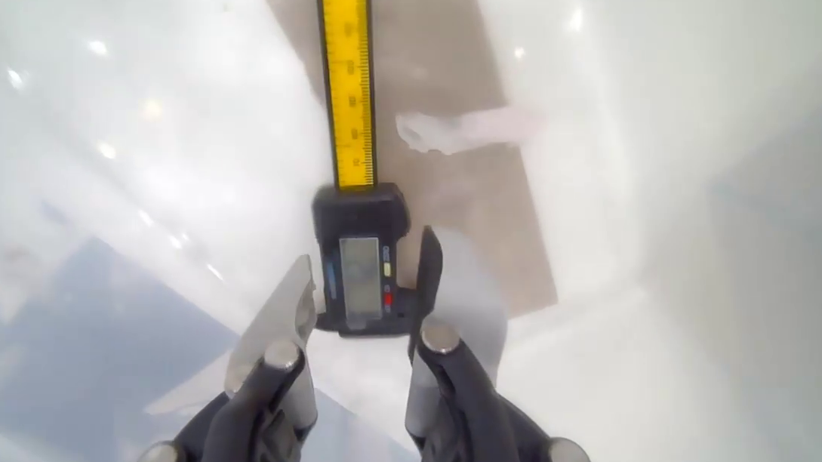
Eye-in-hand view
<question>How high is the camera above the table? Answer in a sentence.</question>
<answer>The camera is at 5.3 in.</answer>
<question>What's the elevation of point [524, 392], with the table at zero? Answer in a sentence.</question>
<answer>Its height is 0.0 in.</answer>
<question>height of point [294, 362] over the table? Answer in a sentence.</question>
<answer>Its height is 3.0 in.</answer>
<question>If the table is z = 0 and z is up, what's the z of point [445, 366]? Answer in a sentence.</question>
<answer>Its height is 3.1 in.</answer>
